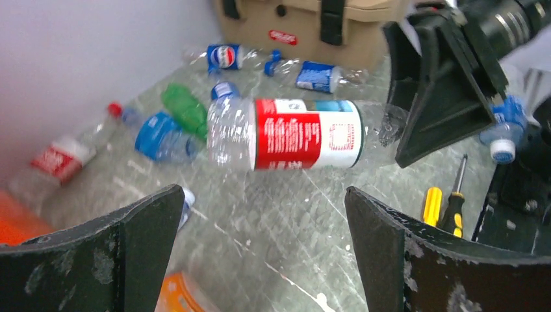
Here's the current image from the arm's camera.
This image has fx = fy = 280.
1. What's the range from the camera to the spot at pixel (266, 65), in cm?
Estimated at 65.7 cm.
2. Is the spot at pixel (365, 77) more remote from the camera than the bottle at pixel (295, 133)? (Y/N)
Y
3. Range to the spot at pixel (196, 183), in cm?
It's roughly 48.3 cm from the lens.
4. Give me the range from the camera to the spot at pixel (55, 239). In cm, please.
I'd estimate 7.7 cm.
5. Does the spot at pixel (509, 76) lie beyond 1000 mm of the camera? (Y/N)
N
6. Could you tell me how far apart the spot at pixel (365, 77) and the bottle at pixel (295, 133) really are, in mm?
It comes to 427 mm.
